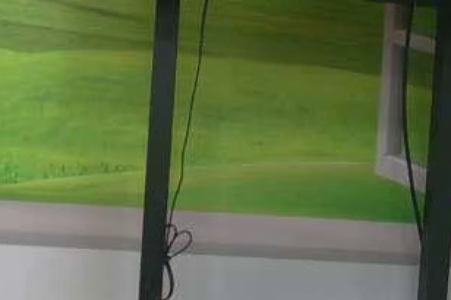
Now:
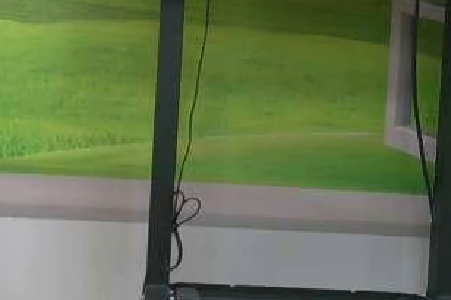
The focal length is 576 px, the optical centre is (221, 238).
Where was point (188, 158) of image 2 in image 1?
[180, 187]
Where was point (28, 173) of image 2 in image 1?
[22, 201]
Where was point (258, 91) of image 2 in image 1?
[250, 121]
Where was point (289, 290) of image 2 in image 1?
out of view
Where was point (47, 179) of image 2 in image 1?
[41, 207]
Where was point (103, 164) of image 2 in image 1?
[96, 192]
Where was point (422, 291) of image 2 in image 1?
out of view
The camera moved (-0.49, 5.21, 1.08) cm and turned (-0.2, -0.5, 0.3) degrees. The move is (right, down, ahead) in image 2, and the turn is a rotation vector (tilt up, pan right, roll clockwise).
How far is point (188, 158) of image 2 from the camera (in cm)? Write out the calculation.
Match in image 1: (180, 187)
Lens distortion: small
Without the rotation = (180, 187) rotated by (0.2, 0.5, -0.3) degrees = (185, 185)
Shift in y = 185 − 158 = 27 px
Pixels from centre = 185 − 238 = -53 px
Depth = (focal length × move down − pixels from centre × move ahead) ÷ shift = (576 × 5.21 − (-53) × 1.08) ÷ 27 = (3000.96 − (-57.24)) ÷ 27 = 3058.2 ÷ 27 = 113.3 cm
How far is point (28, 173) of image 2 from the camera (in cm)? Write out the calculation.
Match in image 1: (22, 201)
Lens distortion: small
Without the rotation = (22, 201) rotated by (0.2, 0.5, -0.3) degrees = (27, 200)
Shift in y = 200 − 173 = 27 px
Pixels from centre = 200 − 238 = -38 px
Depth = (focal length × move down − pixels from centre × move ahead) ÷ shift = (576 × 5.21 − (-38) × 1.08) ÷ 27 = (3000.96 − (-41.04)) ÷ 27 = 3042 ÷ 27 = 112.7 cm
